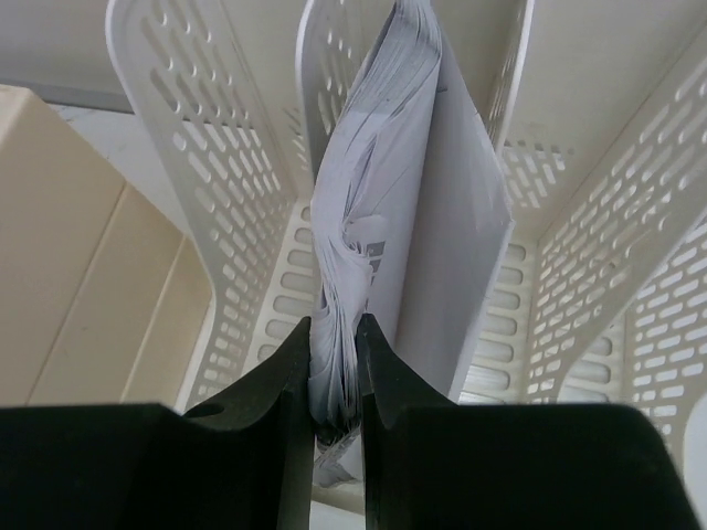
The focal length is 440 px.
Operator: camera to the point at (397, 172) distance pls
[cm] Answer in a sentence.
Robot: The point at (397, 172) is at a depth of 14.2cm.
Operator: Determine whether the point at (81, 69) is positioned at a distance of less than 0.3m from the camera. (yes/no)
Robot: No
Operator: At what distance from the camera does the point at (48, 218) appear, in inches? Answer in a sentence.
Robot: The estimated depth of the point at (48, 218) from the camera is 8.6in.
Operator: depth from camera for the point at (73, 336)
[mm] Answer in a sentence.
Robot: The camera sees the point at (73, 336) at a depth of 249mm.
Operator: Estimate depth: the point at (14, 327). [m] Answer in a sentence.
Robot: The depth of the point at (14, 327) is 0.211m.
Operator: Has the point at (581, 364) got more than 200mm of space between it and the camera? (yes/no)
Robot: Yes
